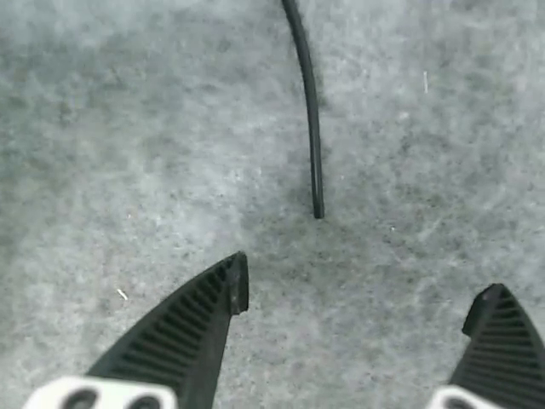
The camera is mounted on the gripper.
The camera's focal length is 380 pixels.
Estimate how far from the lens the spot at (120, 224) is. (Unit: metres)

I'd say 0.13 m.

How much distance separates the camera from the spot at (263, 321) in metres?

Roughly 0.13 m from the viewpoint.

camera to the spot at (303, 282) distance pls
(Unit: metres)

Estimated at 0.13 m.

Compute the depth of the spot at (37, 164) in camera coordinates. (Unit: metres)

That's 0.12 m.

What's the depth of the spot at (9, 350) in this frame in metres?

0.13 m.

